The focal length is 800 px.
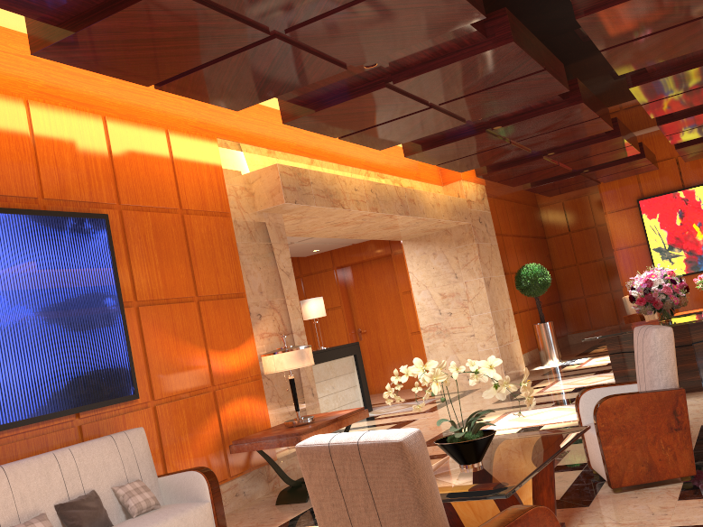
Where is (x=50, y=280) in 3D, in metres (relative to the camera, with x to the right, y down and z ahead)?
(-2.11, 0.12, 5.52)

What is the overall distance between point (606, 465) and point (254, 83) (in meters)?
3.61

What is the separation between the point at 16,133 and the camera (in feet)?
18.4

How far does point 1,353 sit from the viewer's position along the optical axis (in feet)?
16.5

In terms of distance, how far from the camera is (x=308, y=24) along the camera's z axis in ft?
16.7

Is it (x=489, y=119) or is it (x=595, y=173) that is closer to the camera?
(x=489, y=119)

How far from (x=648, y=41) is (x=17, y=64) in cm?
522

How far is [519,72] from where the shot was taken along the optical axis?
7.19 metres

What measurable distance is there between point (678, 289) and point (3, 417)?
7.24 meters

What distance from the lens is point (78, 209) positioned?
19.6 ft

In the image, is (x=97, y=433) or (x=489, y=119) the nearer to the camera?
(x=97, y=433)

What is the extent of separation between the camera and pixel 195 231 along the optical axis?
23.7 feet

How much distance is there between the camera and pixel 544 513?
281 centimetres

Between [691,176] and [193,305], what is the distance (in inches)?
505

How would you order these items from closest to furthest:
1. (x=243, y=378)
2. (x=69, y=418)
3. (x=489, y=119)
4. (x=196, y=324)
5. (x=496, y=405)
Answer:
(x=69, y=418) → (x=196, y=324) → (x=243, y=378) → (x=489, y=119) → (x=496, y=405)

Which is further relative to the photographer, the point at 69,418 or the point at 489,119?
the point at 489,119

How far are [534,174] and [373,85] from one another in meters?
7.15

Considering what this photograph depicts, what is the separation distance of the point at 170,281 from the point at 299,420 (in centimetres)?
163

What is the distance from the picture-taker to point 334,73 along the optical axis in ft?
20.2

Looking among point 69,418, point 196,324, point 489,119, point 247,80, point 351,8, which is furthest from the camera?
point 489,119

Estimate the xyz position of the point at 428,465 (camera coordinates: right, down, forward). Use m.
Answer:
(0.25, 0.65, 2.60)

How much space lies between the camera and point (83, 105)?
20.7 feet

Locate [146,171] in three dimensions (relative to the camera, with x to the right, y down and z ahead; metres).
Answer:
(-1.76, -0.80, 6.80)
